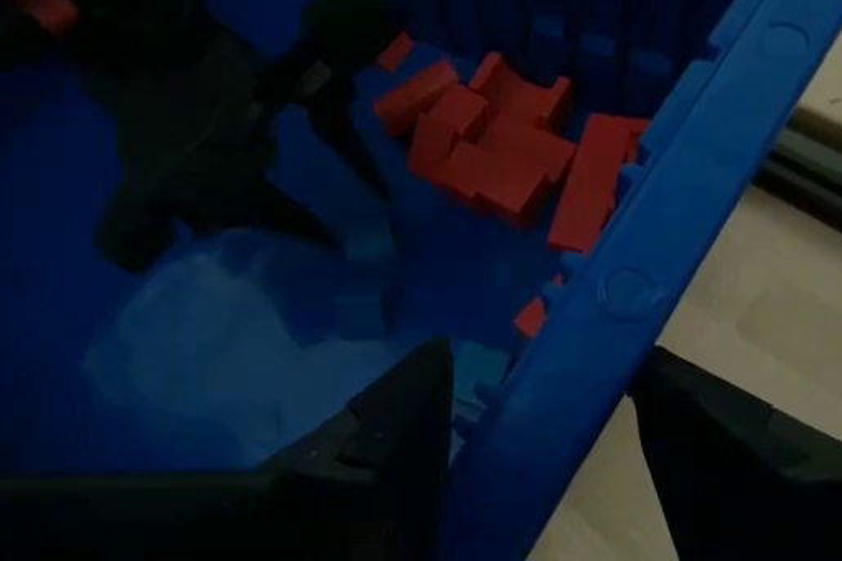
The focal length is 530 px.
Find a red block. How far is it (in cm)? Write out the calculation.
Position in the image: (412, 97)
Edge pixels: (381, 122), (455, 74)
Size in the image = sqrt((455 - 381)**2 + (122 - 74)**2) = 88 px
Actual size ~ 5.9 cm
Distance = focal length * actual size / size in the image = 530 * 5.9 / 88 = 35.5 cm
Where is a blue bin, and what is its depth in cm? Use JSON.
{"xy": [169, 370], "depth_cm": 33.2}
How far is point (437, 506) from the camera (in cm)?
8.4
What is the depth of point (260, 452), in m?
0.301
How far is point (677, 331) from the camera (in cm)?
27.9
